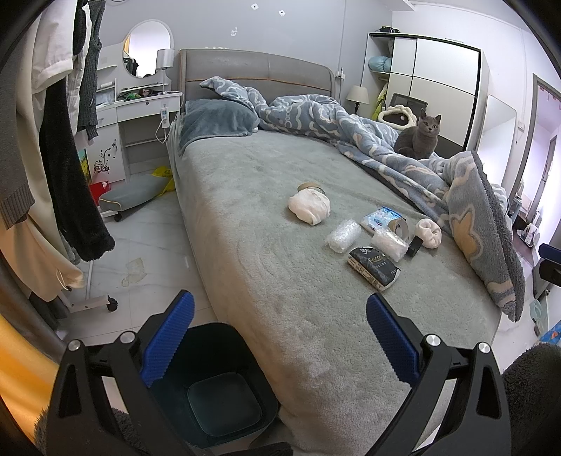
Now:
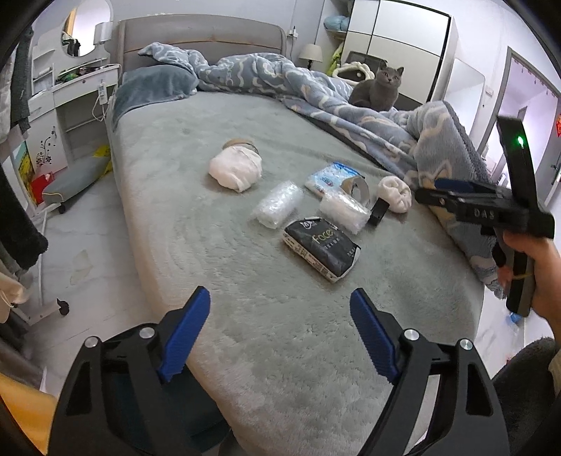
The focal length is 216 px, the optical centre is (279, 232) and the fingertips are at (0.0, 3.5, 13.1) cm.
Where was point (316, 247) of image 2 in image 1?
[370, 266]
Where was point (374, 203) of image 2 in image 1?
[412, 240]
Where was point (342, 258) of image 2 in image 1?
[387, 275]
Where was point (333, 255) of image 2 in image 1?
[382, 272]
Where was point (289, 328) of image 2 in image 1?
[350, 317]
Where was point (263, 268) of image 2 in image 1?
[333, 278]
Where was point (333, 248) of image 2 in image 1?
[382, 268]
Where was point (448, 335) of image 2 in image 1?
[463, 338]
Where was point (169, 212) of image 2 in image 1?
[258, 234]
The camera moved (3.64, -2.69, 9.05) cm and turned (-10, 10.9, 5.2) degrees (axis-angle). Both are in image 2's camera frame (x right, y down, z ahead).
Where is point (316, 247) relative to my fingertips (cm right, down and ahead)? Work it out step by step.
Match in image 1: (370, 266)
Lens distortion: too large to triangulate
Estimated depth: about 20.0 cm
Right of the camera = (x - centre x) * depth / focal length = (316 - 279) * 20.0 / 216 = 3.4 cm
Down from the camera = (y - centre y) * depth / focal length = (247 - 232) * 20.0 / 216 = 1.4 cm
Offset = (right, down, depth) - fingertips = (3.4, 1.4, 20.0) - (0.0, 3.5, 13.1) = (3.4, -2.1, 6.9) cm
Is that point where the fingertips would close? no
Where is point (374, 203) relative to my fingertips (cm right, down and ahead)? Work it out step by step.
Match in image 1: (412, 240)
Lens distortion: too large to triangulate
Estimated depth: about 31.5 cm
Right of the camera: about 15.1 cm
Down from the camera: about -4.5 cm
Offset = (right, down, depth) - fingertips = (15.1, -4.5, 31.5) - (0.0, 3.5, 13.1) = (15.1, -8.0, 18.4) cm
Is that point where the fingertips would close? no
